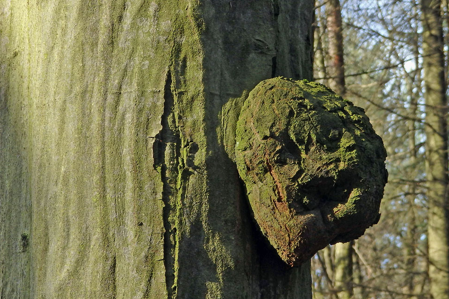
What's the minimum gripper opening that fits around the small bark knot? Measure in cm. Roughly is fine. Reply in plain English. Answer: Around 19 cm across.
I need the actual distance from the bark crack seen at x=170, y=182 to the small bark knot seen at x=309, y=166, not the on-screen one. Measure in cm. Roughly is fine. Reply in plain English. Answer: That's roughly 18 cm.
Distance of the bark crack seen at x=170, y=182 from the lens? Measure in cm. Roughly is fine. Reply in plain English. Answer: Close to 100 cm.
